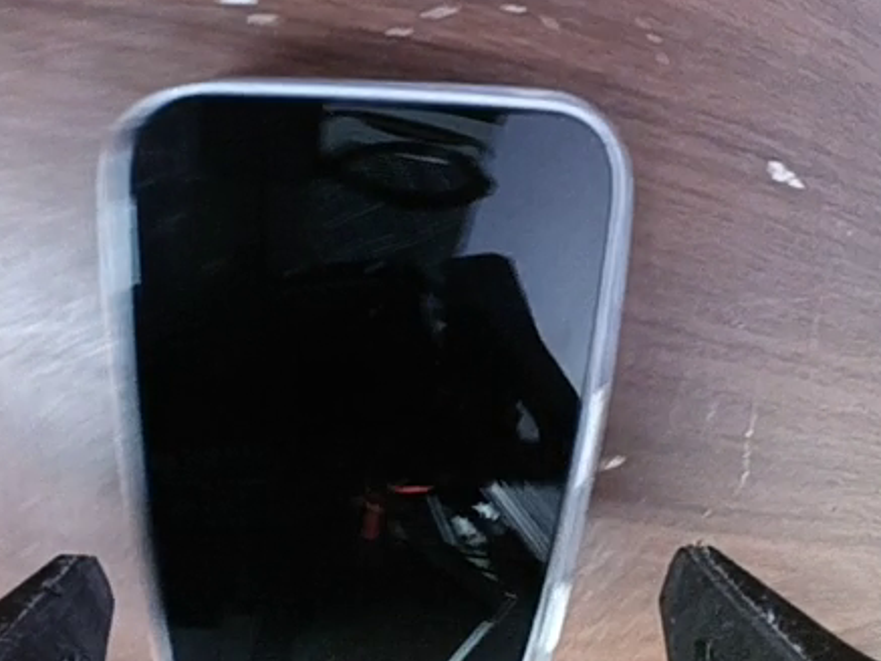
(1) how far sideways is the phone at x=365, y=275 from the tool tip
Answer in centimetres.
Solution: left by 0.3
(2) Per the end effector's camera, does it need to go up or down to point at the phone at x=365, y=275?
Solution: up
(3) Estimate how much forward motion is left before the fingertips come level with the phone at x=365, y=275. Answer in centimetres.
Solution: 2.1
